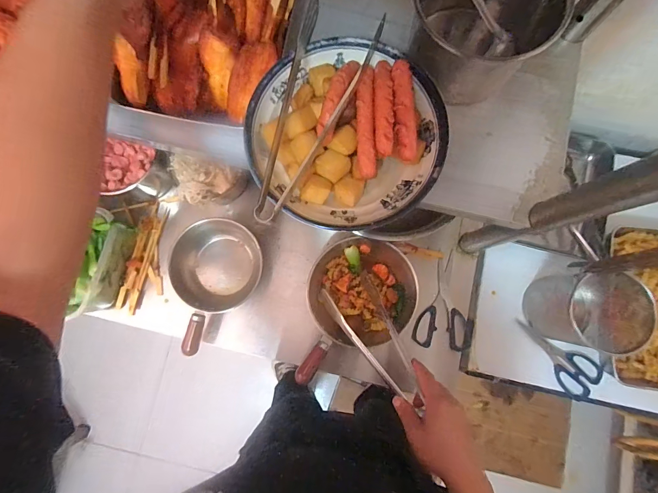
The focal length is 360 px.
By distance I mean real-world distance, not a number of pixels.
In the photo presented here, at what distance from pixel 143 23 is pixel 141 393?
1385 millimetres

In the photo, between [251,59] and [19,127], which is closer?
[19,127]

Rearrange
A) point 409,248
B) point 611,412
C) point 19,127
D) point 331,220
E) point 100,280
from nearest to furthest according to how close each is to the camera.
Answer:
point 19,127 → point 331,220 → point 100,280 → point 409,248 → point 611,412

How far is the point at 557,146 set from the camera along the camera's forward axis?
439 mm

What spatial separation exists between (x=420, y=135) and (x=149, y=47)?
321 millimetres

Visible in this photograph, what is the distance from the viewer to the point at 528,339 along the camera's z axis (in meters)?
0.717

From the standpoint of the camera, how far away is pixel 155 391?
1.394m

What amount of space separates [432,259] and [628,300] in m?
0.351

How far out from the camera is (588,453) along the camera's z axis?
4.363ft

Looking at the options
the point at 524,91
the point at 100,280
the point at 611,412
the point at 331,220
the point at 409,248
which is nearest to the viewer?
the point at 331,220

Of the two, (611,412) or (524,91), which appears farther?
(611,412)

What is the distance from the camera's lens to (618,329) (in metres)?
0.659

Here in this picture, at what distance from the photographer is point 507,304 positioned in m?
0.734

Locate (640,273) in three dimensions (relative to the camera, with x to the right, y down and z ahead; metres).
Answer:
(0.593, 0.051, 0.679)

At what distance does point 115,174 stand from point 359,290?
1.526ft

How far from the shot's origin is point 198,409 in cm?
140.4

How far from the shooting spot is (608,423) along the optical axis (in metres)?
1.286

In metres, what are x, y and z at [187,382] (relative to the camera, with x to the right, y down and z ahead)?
(-0.558, 0.536, 1.414)

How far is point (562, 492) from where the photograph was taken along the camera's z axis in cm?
137.5

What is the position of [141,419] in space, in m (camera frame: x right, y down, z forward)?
(-0.715, 0.661, 1.375)

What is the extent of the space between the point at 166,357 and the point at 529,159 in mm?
1418

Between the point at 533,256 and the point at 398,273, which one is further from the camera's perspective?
the point at 533,256

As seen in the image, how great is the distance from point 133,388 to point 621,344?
151.3 cm
